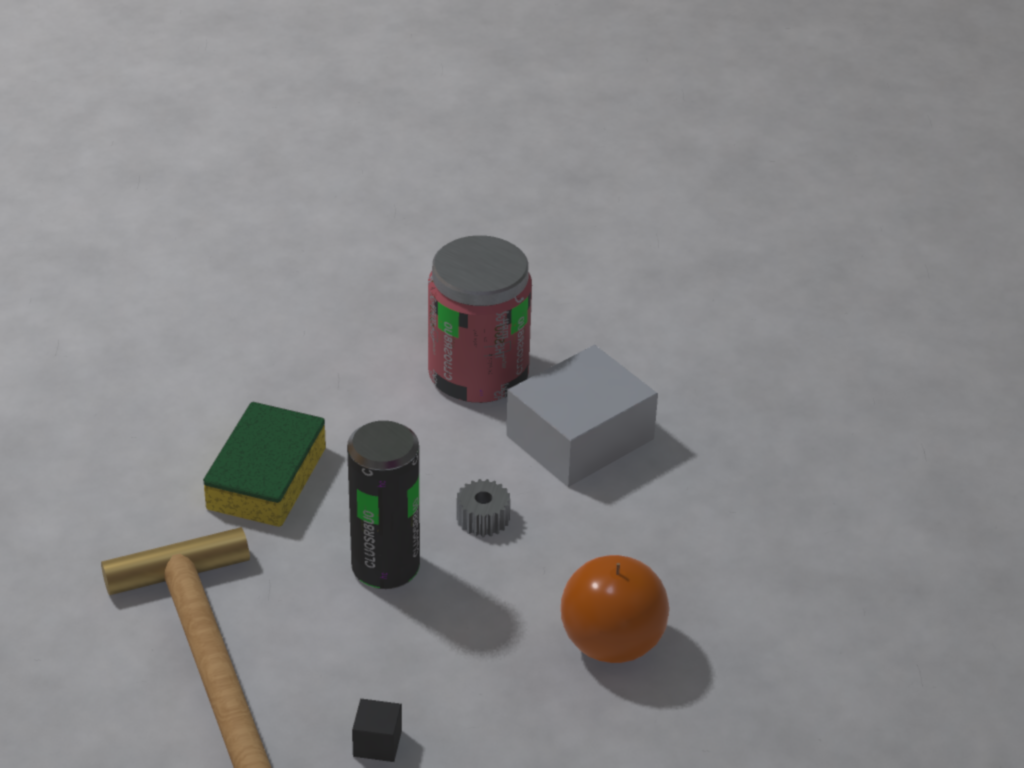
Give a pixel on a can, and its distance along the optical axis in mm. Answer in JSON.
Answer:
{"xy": [384, 504], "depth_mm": 1601}

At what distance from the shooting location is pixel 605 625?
156.8 cm

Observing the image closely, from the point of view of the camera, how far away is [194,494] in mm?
1740

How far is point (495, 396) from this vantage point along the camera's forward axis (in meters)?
1.823

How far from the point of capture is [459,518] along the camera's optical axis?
171.5cm

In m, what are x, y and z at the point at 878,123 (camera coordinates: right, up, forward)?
(0.366, 0.260, 2.164)

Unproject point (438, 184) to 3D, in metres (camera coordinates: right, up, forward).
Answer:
(-0.070, 0.190, 2.068)

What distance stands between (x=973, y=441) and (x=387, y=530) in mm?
519

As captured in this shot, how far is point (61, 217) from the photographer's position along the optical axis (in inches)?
79.30

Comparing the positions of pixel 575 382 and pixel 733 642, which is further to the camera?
pixel 575 382

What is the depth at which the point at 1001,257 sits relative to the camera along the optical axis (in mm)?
2002

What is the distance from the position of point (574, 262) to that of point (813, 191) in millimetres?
260

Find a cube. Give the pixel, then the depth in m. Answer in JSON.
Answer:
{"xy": [377, 730], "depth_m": 1.522}

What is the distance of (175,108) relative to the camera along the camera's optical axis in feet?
7.069

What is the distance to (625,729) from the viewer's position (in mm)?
1567

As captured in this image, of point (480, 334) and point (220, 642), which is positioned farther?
point (480, 334)

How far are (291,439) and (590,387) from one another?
0.247 metres

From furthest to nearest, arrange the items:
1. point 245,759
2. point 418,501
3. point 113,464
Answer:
point 113,464
point 418,501
point 245,759

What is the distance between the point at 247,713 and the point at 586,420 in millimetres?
379
